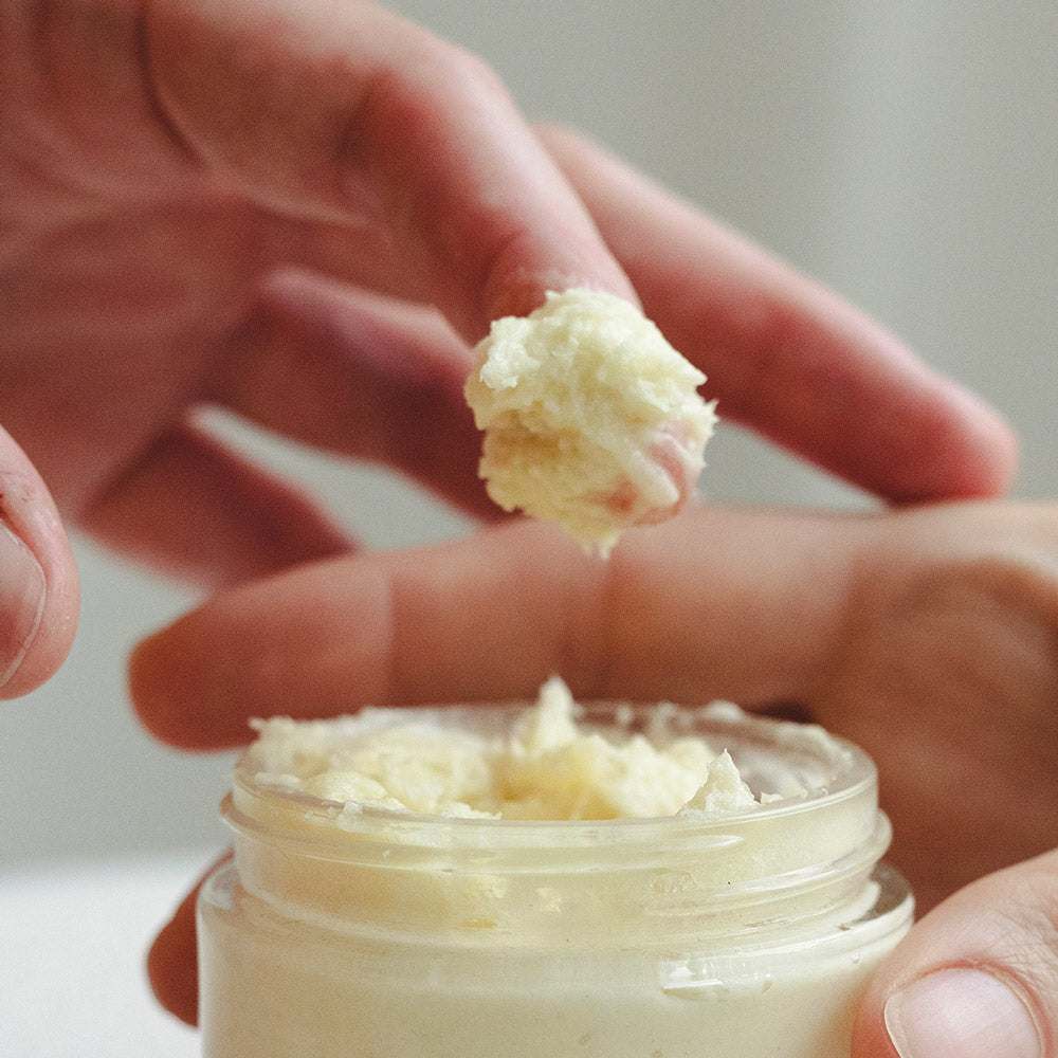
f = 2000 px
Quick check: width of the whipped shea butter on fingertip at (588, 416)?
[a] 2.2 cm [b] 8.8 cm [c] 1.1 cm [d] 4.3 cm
a
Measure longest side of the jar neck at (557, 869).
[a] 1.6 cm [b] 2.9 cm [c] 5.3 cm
c
